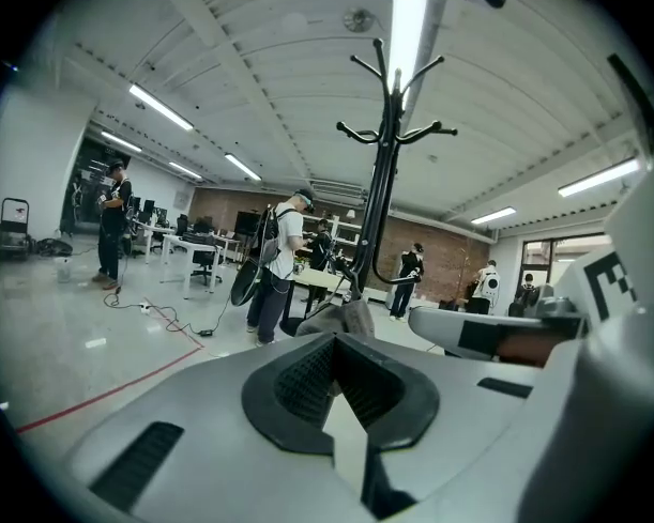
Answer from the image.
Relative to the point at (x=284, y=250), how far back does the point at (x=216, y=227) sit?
The gap is 331 cm.
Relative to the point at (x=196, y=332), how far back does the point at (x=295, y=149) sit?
The gap is 142 cm.
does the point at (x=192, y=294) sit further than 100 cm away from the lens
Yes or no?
Yes
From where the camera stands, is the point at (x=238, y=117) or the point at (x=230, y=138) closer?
It looks like the point at (x=238, y=117) is nearer.
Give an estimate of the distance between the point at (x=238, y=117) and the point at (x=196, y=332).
I get 313 cm.
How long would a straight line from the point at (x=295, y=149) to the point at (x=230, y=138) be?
It's about 145 cm.
